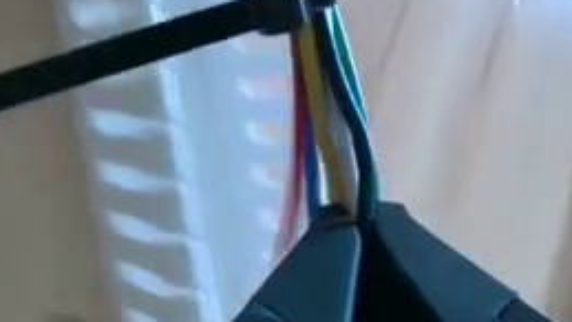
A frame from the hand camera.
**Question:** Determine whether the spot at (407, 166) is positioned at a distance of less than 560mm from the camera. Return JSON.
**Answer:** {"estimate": true}

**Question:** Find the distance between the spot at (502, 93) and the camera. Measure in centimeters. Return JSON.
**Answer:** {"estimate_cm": 34.3}

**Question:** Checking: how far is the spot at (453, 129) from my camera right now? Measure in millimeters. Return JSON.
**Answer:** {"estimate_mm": 319}

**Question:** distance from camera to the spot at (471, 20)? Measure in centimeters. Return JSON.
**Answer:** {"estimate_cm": 32.3}

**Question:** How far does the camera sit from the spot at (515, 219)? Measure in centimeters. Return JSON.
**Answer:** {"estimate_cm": 35.8}

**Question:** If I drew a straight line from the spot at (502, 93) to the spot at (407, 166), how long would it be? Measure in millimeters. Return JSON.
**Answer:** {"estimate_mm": 78}

